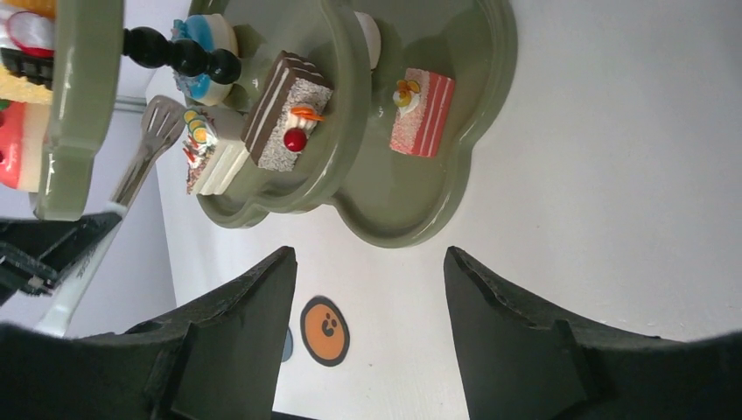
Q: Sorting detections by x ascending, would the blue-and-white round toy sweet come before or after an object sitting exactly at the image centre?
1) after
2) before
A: 2) before
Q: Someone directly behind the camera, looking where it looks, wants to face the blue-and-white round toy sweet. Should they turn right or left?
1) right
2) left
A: 2) left
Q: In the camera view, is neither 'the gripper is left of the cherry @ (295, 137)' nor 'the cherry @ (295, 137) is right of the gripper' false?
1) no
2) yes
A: 1) no
